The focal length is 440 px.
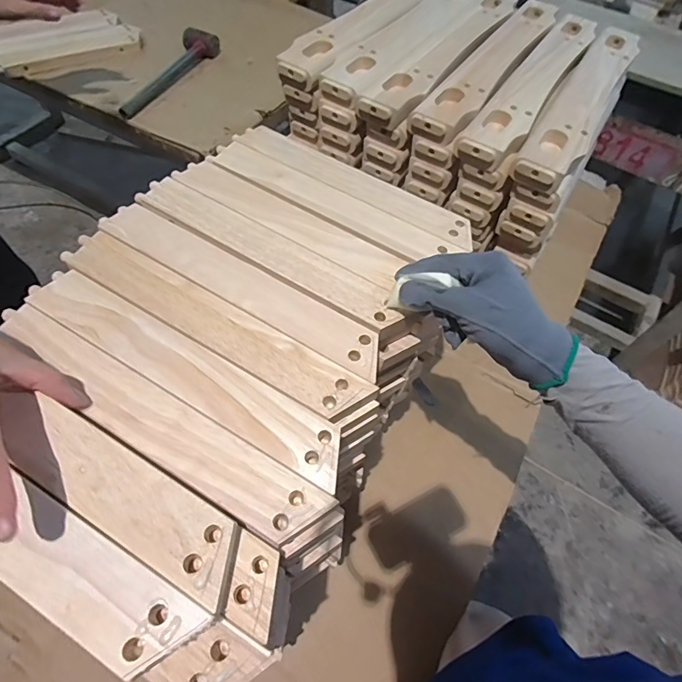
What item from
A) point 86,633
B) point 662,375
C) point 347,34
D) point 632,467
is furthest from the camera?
point 662,375

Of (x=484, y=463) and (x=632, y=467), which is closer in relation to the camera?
(x=632, y=467)

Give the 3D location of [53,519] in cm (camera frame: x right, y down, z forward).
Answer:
(-16.7, 10.4, 25.7)

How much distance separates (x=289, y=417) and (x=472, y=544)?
15.53 inches

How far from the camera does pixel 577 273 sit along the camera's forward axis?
2.909 ft

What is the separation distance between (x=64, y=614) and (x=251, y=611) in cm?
9.9

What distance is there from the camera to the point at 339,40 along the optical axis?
0.691 metres

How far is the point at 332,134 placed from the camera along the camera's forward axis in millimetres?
668

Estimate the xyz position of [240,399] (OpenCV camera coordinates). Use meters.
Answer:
(-0.075, 0.044, 0.329)

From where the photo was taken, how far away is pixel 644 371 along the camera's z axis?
1.541m

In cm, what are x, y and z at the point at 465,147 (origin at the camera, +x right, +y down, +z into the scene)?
(16.1, -25.1, 57.2)

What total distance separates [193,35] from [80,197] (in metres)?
1.286

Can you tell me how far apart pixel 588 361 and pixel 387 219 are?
0.235m

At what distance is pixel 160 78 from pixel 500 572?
1.489 meters

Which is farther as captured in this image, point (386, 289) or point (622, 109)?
point (622, 109)

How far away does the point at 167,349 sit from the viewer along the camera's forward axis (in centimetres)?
34.8

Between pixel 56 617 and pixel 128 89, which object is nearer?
pixel 56 617

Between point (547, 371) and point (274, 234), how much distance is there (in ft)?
0.886

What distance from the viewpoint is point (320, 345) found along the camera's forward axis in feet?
1.183

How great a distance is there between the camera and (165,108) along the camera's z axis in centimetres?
91.1

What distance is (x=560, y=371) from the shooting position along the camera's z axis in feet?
1.022

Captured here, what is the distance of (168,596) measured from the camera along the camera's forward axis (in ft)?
0.791

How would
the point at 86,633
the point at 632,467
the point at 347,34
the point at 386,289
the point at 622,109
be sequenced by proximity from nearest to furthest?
the point at 86,633 < the point at 632,467 < the point at 386,289 < the point at 347,34 < the point at 622,109
